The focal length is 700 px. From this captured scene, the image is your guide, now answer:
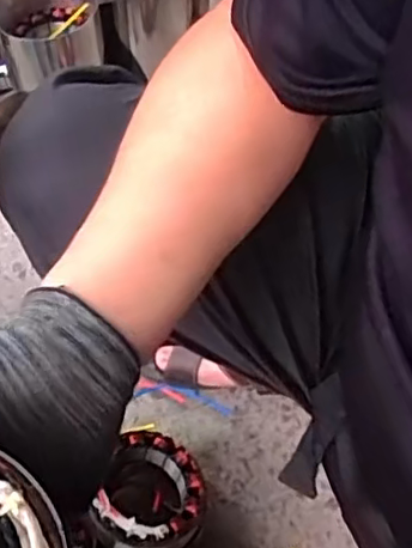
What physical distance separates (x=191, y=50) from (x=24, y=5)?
0.452m

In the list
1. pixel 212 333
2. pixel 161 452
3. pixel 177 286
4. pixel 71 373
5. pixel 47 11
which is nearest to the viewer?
pixel 71 373

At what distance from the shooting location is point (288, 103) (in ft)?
1.317

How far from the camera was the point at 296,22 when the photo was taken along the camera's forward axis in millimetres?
352

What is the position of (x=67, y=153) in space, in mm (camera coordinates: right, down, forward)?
(-94, -82, 464)

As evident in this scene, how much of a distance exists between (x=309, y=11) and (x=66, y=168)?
19.6 centimetres

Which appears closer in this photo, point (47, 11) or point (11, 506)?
point (11, 506)

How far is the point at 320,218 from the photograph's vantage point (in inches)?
19.36

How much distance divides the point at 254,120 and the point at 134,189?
0.277 feet

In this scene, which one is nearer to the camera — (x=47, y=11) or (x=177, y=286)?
(x=177, y=286)

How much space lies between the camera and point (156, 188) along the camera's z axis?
37.0 centimetres

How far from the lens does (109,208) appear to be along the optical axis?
0.369 metres

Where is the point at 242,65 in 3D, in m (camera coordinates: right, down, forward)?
(0.022, -0.123, 0.407)

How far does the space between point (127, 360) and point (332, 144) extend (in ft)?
0.741

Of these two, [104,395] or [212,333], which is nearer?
[104,395]

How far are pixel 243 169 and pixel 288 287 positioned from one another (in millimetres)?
150

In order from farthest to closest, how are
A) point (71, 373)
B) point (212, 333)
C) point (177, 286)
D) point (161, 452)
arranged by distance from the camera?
point (161, 452) > point (212, 333) > point (177, 286) > point (71, 373)

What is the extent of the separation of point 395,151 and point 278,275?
0.653 ft

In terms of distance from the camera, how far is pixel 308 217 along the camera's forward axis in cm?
49.6

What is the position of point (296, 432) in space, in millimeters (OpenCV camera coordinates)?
(103, 182, 850)

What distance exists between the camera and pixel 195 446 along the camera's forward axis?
0.838 metres

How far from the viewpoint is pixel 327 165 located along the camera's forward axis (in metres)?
0.485

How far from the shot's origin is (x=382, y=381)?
364 millimetres
